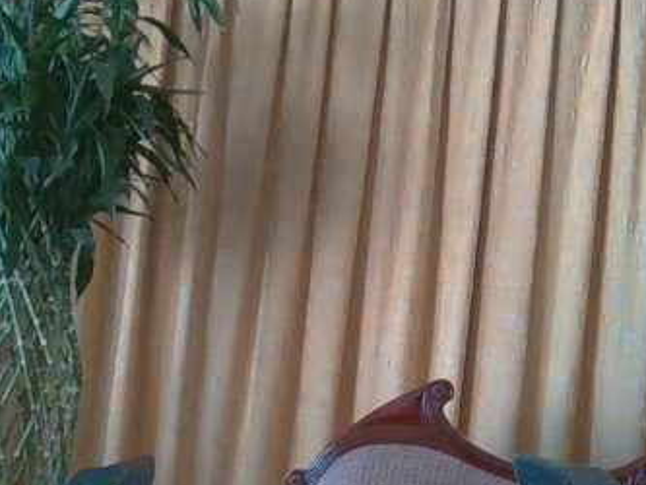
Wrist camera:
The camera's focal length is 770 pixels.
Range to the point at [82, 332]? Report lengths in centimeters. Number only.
251.1
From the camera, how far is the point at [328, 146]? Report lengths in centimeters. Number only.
248.7
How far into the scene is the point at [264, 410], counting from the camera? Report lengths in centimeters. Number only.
244.1
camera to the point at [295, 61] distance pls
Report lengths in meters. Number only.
2.530
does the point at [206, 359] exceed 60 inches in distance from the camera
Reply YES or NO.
YES
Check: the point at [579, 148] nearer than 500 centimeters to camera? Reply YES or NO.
YES
